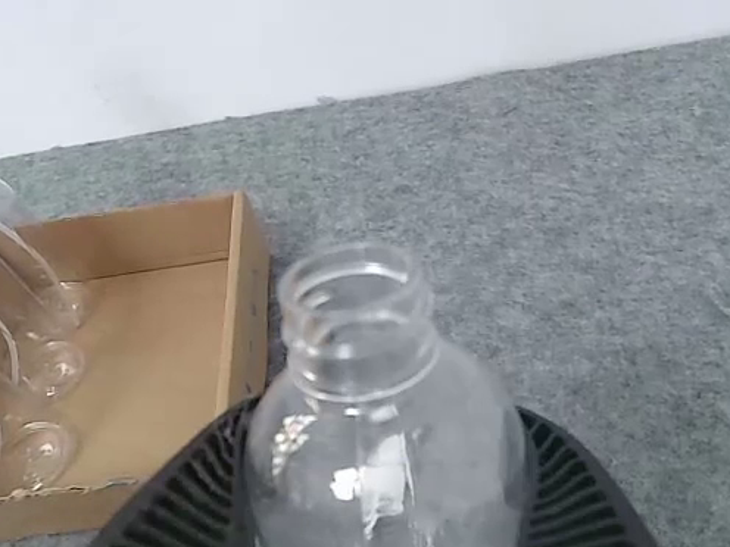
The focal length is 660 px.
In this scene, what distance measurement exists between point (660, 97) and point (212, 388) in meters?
0.353

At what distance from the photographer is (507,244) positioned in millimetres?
394

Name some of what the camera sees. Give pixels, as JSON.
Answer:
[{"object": "uncapped bottle", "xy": [353, 319]}]

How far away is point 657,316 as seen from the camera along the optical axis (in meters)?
0.343

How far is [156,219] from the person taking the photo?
394mm

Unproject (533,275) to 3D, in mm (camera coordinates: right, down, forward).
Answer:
(96, 1, 375)

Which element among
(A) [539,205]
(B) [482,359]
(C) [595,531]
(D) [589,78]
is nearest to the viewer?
(C) [595,531]

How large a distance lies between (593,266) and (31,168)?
1.356 feet

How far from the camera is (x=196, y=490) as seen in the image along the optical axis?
0.102 metres

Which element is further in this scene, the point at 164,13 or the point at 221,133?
the point at 221,133

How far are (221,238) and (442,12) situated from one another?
0.669ft

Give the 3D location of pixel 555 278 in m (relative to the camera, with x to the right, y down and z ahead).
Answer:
(0.108, 0.003, 0.371)

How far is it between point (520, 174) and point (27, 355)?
1.040 feet

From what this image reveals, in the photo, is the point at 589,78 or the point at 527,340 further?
the point at 589,78

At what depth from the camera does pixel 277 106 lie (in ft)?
1.548

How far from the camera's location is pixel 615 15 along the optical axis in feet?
1.486

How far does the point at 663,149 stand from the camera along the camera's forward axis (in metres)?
0.426

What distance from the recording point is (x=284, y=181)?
46.6 cm
